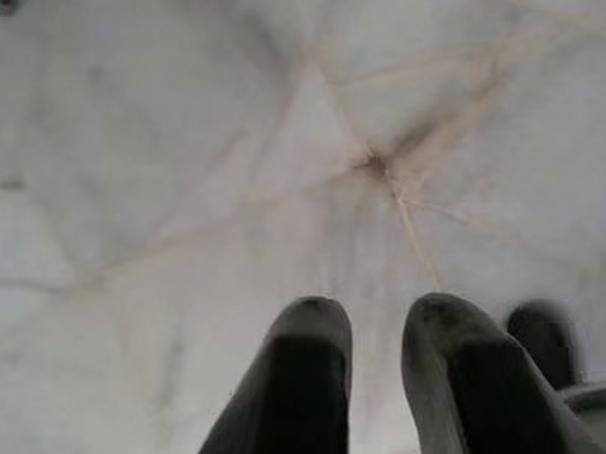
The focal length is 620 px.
What's the distance to pixel (369, 155) from the camera position (centimetres)?
70 cm
Report the depth value at pixel (259, 253). Measure in centimetres.
73 cm
How far is pixel (316, 200) from where the picture was taken (centimetres)?
72 cm
From the camera's point of view, is pixel (366, 75) or pixel (125, 32) farther away?
Pixel (125, 32)
What is the Euclidean distance between pixel (567, 253) and pixel (366, 75) (centimetres)?
30 cm
